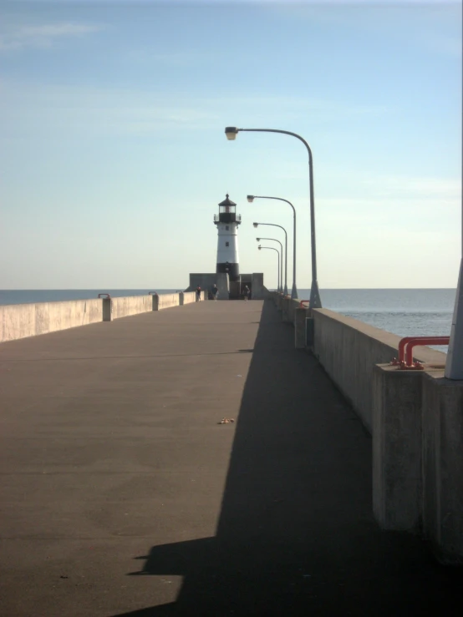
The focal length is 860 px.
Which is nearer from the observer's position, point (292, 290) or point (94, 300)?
point (94, 300)

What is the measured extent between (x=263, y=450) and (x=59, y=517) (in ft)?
10.1

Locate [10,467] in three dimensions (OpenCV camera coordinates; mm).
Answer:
(-2106, 1513, 8188)

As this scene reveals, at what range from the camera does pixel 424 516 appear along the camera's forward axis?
5.80 m

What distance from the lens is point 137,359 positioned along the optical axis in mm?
19469

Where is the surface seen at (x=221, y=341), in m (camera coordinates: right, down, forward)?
(-0.31, 1.00, 25.75)

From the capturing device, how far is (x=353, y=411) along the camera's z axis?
37.7 feet

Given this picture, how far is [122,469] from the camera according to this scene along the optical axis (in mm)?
8133

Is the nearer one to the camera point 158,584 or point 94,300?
point 158,584

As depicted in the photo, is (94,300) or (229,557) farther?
(94,300)

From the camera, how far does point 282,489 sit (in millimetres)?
7418

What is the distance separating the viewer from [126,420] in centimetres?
1093

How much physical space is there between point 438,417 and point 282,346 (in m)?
18.6

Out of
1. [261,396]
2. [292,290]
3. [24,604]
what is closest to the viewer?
[24,604]

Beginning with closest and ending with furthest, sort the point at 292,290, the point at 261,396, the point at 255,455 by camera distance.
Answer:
1. the point at 255,455
2. the point at 261,396
3. the point at 292,290

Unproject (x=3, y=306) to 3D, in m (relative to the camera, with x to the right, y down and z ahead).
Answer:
(-6.41, -0.05, 24.19)

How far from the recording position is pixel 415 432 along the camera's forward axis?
5.84 metres

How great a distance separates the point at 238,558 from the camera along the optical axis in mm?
5539

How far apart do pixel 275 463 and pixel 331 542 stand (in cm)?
253

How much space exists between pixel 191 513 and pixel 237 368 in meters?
11.0

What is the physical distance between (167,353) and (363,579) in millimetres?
16313

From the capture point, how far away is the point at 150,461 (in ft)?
27.9

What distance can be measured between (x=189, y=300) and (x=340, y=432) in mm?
65669
